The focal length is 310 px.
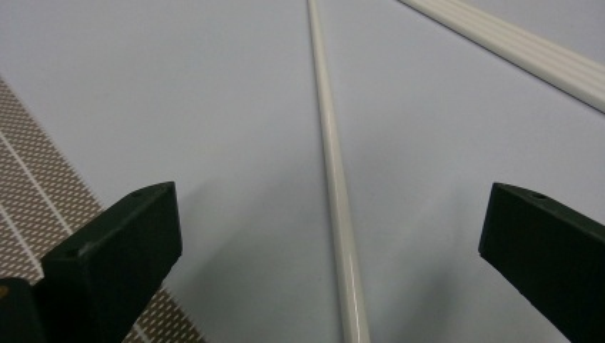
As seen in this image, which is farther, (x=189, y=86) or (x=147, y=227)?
(x=189, y=86)

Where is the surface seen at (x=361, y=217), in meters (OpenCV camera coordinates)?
(0.022, 0.017, 0.117)

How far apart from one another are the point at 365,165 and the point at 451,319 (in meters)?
0.062

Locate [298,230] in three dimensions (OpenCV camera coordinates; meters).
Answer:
(-0.001, 0.022, 0.114)

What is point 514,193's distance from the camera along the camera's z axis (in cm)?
7.6

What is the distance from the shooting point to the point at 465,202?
121mm

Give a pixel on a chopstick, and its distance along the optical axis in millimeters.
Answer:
(336, 186), 123 millimeters

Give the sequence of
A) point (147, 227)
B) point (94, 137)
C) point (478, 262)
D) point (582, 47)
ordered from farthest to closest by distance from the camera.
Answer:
point (582, 47)
point (94, 137)
point (478, 262)
point (147, 227)

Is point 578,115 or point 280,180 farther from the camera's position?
point 578,115

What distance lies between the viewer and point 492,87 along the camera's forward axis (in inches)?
5.99

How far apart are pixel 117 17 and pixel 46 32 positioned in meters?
0.036

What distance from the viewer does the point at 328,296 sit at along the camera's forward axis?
0.337 feet

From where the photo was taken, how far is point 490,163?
13.0 centimetres

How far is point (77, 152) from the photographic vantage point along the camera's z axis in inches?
5.01

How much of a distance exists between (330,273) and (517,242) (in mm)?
56

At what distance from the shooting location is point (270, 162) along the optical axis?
12.8cm

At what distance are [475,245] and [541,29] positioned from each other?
0.146 meters

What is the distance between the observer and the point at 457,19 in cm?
17.3
